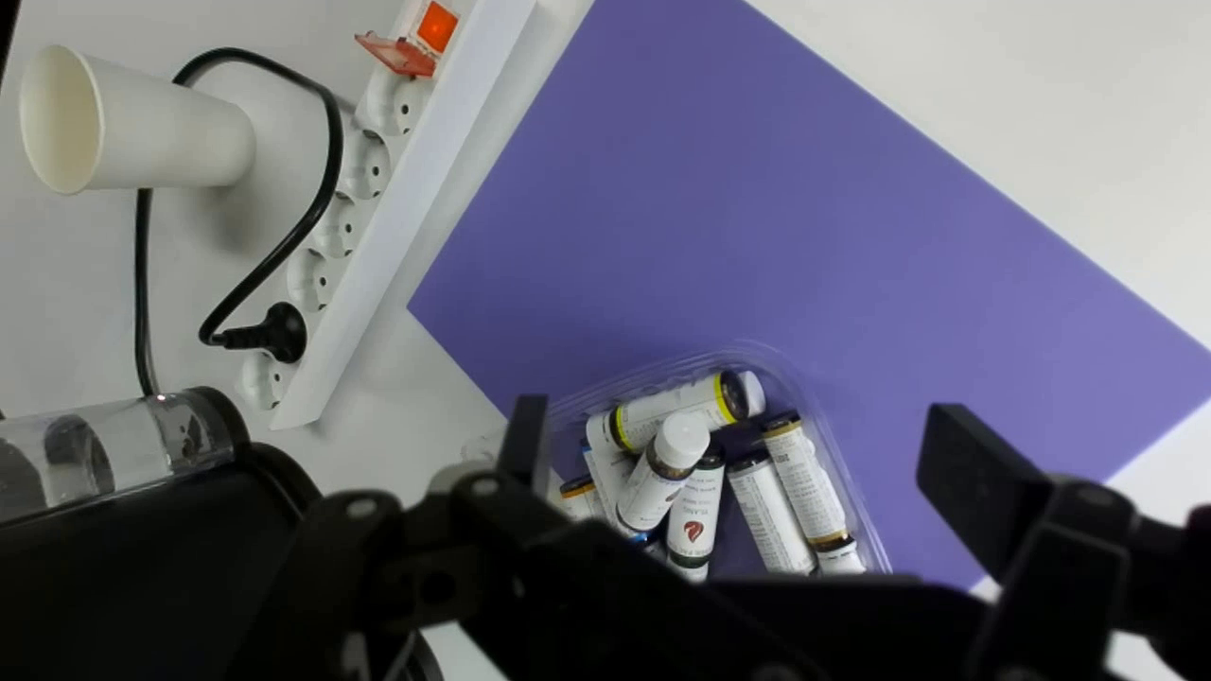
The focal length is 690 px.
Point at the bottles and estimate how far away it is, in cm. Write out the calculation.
Location: (695, 515)
Endpoints: (671, 512), (718, 520)
Size in the image = sqrt((718 - 671)**2 + (520 - 512)**2) = 48 px
Actual size ~ 2.4 cm
Depth = focal length * actual size / size in the image = 690 * 2.4 / 48 = 34.5 cm
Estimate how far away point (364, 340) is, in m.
0.466
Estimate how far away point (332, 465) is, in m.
0.492
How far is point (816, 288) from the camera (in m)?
0.331
